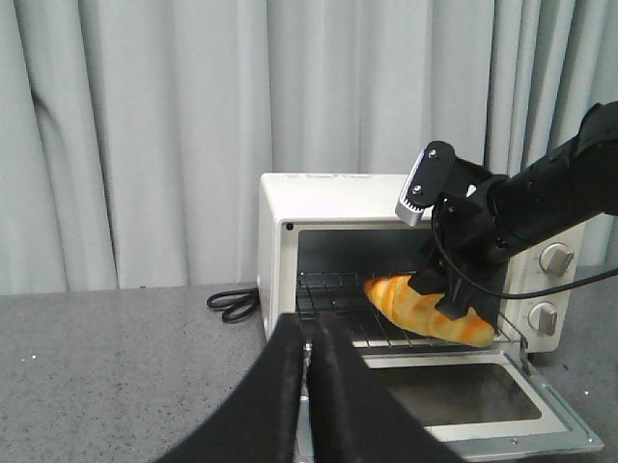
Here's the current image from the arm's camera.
The distance from the camera to the bread located at <408, 309> is 51.5 cm.
Compared with the jaws, the bread located at <408, 309> is off to the right.
